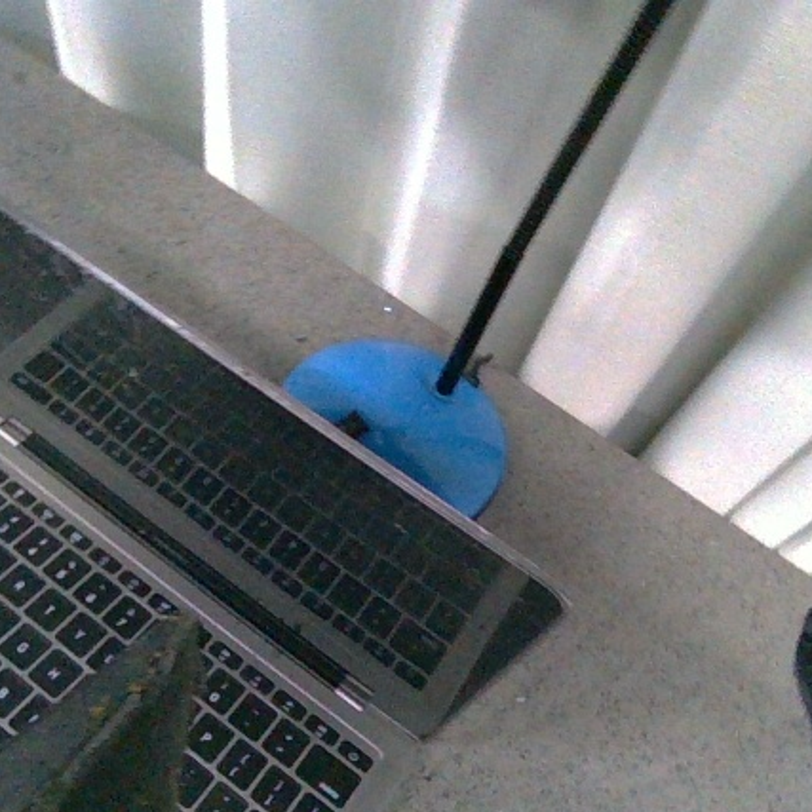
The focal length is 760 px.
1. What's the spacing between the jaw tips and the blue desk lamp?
0.344 metres
